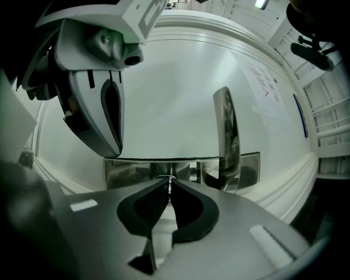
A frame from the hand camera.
Q: Say which is more distant from the camera: the lever handle seen at (227, 136) or the door seen at (164, 98).
A: door
Q: Is the metal lock plate seen at (131, 169) more than 6 cm from where the picture was taken?
A: Yes
Q: What's the depth of the point at (171, 158) in this frame (centimeters)? Leave out the unit.
A: 14.4
